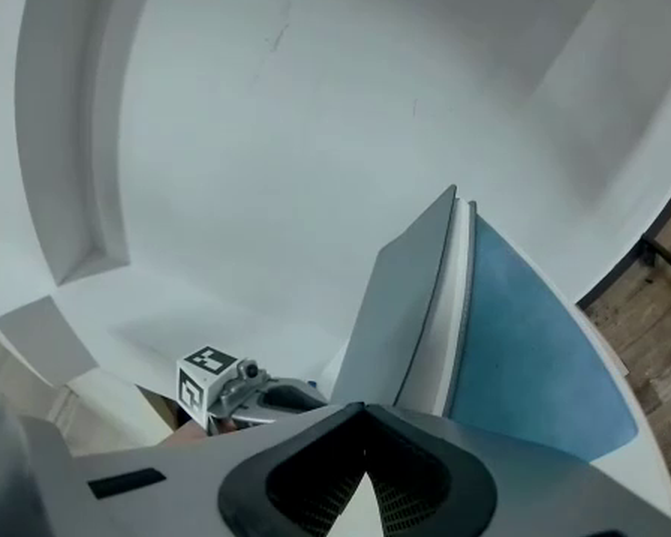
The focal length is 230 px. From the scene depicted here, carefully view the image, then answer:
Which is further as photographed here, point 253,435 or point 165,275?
point 165,275

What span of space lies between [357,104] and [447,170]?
0.614 feet

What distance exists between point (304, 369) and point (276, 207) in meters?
0.392

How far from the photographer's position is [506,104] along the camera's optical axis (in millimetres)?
278

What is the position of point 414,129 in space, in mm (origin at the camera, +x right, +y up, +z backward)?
(121, 229, -331)

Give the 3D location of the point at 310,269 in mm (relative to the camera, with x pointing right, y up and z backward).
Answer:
(-55, -1, -505)

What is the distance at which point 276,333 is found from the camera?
587mm

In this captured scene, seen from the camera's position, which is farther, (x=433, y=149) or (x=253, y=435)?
(x=433, y=149)

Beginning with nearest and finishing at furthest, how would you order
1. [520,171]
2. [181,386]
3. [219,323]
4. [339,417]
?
[339,417] < [181,386] < [520,171] < [219,323]

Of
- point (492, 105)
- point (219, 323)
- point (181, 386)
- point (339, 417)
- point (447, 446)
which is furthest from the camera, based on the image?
point (219, 323)

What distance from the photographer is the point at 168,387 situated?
22.54 inches

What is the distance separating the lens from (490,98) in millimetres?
280

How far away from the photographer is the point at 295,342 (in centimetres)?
59.3

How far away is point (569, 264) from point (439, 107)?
0.538 m

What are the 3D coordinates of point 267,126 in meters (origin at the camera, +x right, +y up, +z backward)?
(-0.115, 0.233, -0.346)

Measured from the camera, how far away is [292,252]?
1.586 ft

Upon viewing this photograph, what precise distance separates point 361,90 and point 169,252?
53.1cm

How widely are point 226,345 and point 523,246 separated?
0.739 metres

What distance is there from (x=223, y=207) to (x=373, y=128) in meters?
0.312

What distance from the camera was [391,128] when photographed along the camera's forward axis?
33.4 cm

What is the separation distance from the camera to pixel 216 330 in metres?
0.520

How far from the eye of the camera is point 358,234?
1.471 ft

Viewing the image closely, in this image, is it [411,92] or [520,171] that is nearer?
[411,92]
